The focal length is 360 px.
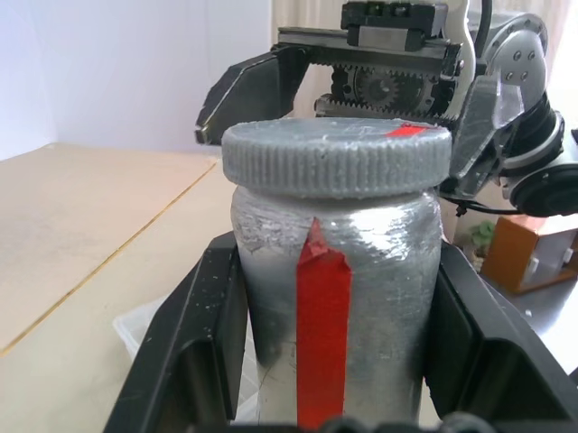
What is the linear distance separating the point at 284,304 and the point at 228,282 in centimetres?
1.2

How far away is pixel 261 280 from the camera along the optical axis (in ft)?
0.230

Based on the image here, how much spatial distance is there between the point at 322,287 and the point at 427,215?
0.023m

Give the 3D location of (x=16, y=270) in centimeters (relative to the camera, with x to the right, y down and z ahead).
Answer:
(-27.3, 5.1, 34.8)

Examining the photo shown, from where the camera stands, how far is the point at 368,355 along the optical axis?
0.226 feet

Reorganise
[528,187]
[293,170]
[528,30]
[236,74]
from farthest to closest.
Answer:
[528,187], [528,30], [236,74], [293,170]

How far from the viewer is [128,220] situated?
45.4 centimetres

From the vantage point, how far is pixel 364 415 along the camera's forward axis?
0.075 metres

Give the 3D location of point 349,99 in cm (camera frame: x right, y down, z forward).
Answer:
(2.5, -5.2, 15.4)

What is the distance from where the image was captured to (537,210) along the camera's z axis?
0.282 metres

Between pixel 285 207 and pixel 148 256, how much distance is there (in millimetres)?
354

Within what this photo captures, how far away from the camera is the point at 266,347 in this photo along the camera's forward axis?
0.077 m

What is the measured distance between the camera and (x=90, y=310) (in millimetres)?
299

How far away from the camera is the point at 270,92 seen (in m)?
0.136

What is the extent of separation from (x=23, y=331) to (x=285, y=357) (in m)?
0.296

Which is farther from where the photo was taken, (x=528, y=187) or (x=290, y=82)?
(x=528, y=187)

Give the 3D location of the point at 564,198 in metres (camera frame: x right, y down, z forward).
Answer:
(0.205, -0.015, 0.265)

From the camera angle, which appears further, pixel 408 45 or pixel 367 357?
pixel 408 45

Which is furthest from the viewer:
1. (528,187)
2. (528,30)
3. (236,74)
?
(528,187)

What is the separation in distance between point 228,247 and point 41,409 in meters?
0.224

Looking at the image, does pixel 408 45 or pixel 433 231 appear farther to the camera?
pixel 408 45

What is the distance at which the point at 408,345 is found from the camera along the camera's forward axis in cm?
7.0
